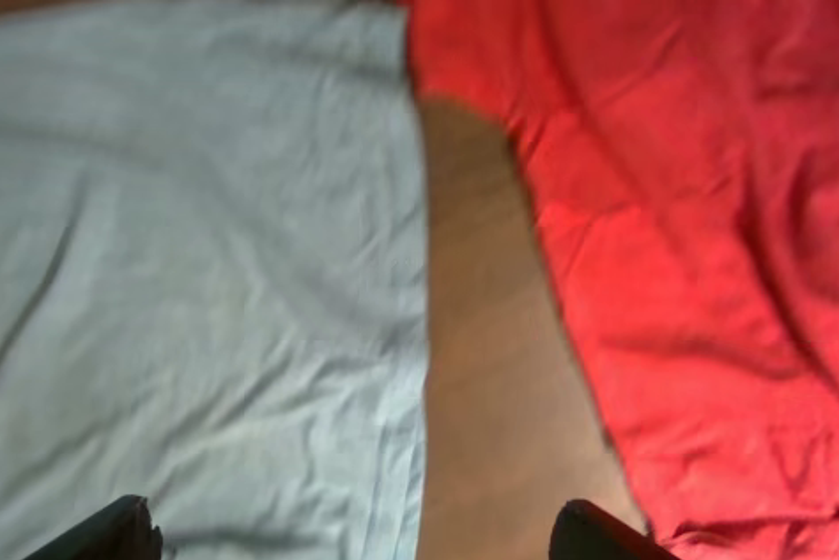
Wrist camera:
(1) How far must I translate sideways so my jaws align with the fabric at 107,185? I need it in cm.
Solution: Left: 16.1 cm.
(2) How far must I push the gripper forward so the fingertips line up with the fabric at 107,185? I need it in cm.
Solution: 30.1 cm.
